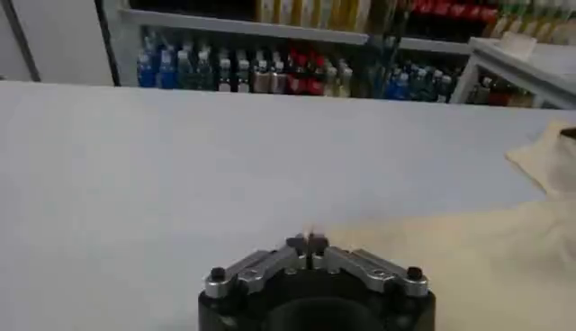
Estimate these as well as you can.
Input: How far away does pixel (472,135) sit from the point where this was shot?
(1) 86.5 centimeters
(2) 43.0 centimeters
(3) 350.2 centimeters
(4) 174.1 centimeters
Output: 2
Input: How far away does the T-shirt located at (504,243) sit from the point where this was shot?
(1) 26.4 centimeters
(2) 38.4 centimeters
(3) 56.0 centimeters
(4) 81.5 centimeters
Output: 1
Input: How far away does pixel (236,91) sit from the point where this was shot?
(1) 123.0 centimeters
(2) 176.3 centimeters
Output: 1
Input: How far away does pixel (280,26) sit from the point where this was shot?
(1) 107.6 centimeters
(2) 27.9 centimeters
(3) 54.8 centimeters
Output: 1
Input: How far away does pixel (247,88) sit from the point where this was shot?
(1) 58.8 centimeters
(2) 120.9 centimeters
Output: 2
